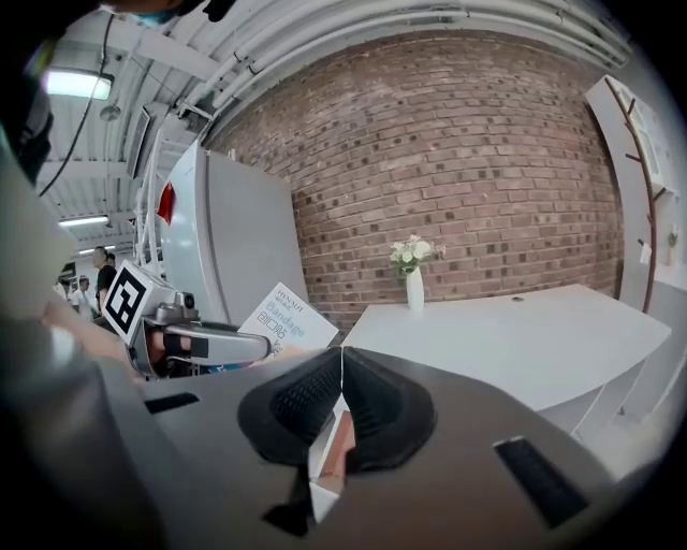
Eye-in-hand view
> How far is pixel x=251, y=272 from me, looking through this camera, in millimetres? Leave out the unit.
580
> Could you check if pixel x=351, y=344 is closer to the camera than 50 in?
yes
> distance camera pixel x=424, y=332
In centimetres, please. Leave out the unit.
51
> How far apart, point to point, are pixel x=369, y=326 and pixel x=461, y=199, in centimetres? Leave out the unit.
68
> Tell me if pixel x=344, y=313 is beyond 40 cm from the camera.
yes
